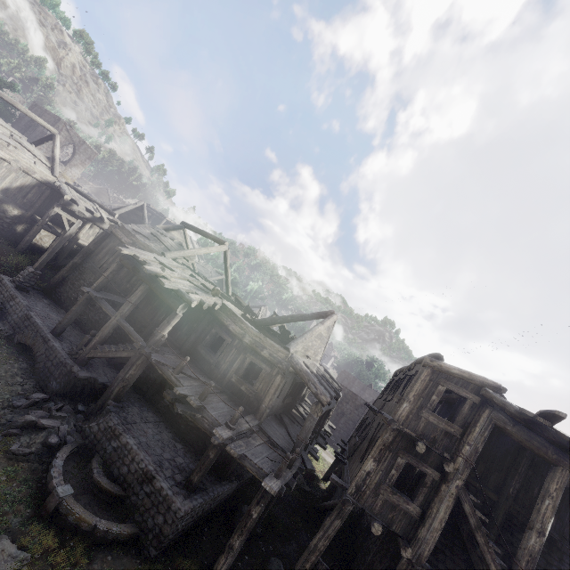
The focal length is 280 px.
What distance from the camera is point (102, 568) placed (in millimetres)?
7539

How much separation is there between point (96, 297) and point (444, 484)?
1537cm

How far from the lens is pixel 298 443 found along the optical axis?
11.3m

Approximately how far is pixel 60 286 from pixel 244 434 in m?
14.9

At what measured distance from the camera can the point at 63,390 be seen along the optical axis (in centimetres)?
1181

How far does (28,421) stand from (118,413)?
2668 mm

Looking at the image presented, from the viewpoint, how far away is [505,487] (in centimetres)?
1025

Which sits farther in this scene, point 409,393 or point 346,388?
point 346,388

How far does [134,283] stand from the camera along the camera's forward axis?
16.1 meters

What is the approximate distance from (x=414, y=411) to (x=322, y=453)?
15152 millimetres

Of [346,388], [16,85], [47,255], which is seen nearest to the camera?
[47,255]

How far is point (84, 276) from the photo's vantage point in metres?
17.1

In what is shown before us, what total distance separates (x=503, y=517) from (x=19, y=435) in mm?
16630

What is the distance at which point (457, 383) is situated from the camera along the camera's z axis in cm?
1005

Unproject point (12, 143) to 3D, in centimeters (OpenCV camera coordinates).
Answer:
(-1812, -937, 1892)

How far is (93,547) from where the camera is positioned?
7.74m

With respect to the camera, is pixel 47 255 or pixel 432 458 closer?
pixel 432 458

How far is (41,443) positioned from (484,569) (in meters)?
15.3

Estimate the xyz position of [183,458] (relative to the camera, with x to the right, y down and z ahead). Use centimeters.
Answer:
(-396, 673, 1108)

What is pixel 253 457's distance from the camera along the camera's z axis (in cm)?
952

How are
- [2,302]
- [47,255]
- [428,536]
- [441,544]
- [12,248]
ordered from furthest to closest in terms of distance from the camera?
1. [12,248]
2. [47,255]
3. [2,302]
4. [441,544]
5. [428,536]

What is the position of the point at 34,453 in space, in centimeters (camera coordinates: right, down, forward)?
(-805, 542, 915)

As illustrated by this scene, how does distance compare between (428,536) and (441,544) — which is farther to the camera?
(441,544)
